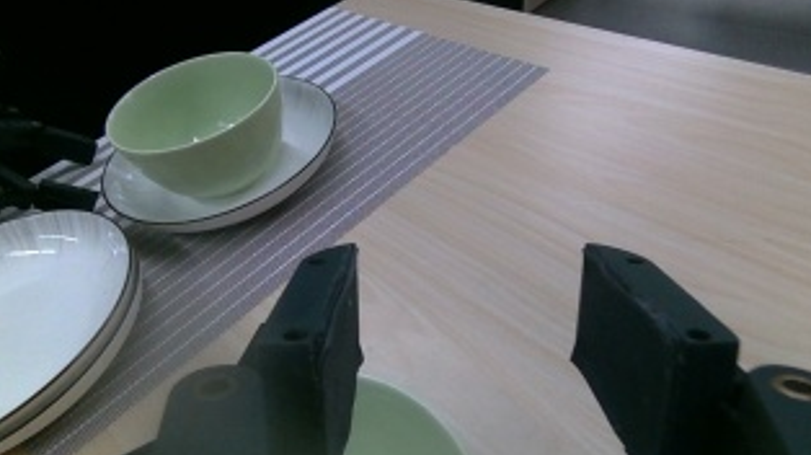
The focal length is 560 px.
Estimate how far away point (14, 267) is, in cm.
37.9
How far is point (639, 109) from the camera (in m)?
0.414
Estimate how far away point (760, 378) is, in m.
0.067
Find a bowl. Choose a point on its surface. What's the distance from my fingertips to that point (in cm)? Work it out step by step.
Where the fingertips would meet: pixel (463, 294), depth ~ 11.2 cm
Bowl: pixel (195, 122), depth ~ 44.5 cm
Ahead = object depth - fingertip depth = 44.5 - 11.2 = 33.3 cm
Right of the fingertips ~ -18.7 cm
Down from the fingertips ~ -11.2 cm
Distance = sqrt(ahead**2 + right**2 + down**2) = sqrt(33.3**2 + (-18.7)**2 + (-11.2)**2) = 39.8 cm
